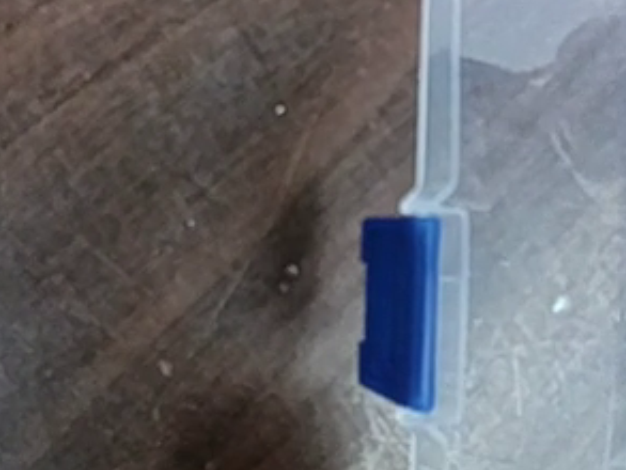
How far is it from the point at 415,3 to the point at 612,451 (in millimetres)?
93

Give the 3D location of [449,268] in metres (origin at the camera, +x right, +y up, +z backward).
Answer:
(0.017, -0.004, -0.089)

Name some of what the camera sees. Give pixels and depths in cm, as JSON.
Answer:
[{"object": "blue latch", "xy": [400, 310], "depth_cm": 9.2}]

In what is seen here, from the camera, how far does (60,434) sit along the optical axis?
0.109 metres

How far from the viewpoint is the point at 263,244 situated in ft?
0.377

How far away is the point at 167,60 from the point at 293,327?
0.155 ft

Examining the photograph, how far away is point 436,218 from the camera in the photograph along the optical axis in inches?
3.46

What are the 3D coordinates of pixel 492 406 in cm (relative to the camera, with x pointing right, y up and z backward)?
(3.1, -3.0, -12.0)

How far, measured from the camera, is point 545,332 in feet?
0.405

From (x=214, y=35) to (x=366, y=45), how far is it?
25mm

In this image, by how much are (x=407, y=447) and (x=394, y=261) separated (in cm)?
4.5

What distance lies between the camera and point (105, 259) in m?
0.109

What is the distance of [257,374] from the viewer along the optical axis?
0.379 ft

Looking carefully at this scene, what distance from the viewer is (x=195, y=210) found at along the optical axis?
0.112 metres

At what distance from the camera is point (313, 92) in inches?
4.54
